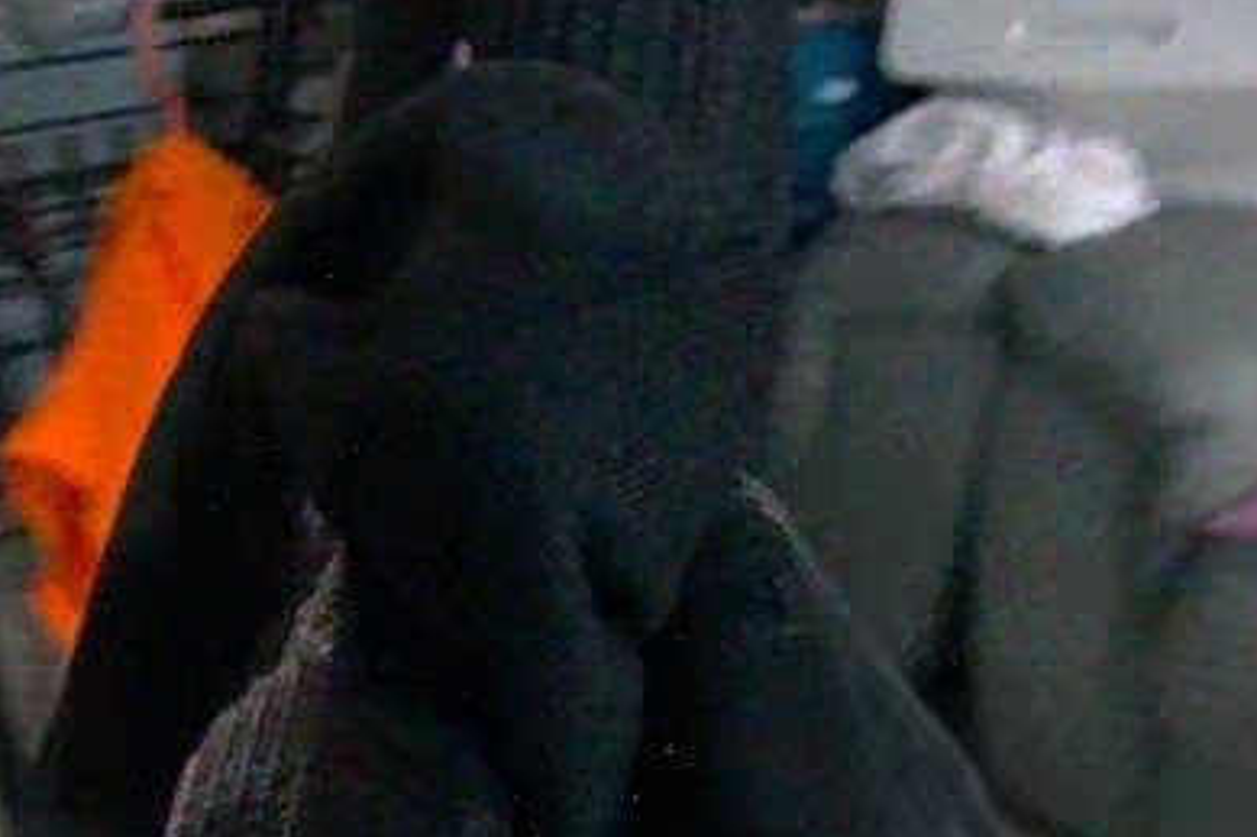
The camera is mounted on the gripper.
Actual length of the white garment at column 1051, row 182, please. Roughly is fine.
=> 10 in
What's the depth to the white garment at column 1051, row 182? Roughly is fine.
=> 41 in
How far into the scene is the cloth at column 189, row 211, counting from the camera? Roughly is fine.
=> 26 in
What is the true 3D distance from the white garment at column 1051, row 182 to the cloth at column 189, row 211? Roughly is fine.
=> 28 in
